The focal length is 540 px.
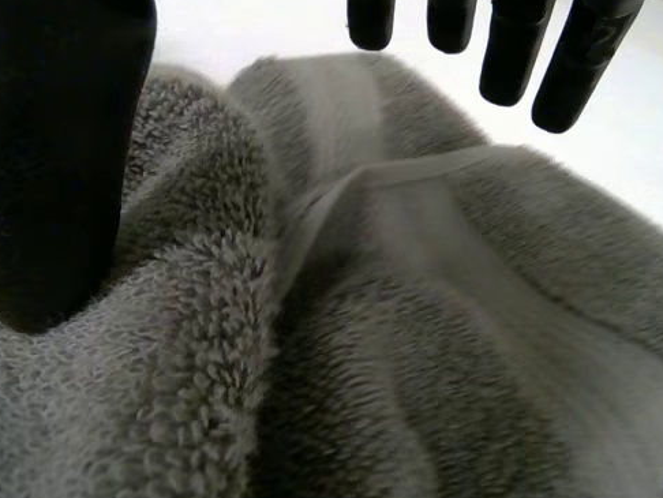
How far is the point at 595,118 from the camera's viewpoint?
15.47 inches

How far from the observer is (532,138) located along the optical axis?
0.38 meters

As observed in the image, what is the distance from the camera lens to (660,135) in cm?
38.3

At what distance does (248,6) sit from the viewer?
1.562ft

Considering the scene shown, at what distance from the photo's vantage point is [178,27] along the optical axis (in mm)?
456

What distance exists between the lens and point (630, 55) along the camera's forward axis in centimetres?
45.5

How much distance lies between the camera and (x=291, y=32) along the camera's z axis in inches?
17.77

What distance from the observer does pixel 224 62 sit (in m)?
0.43

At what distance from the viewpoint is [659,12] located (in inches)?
20.49
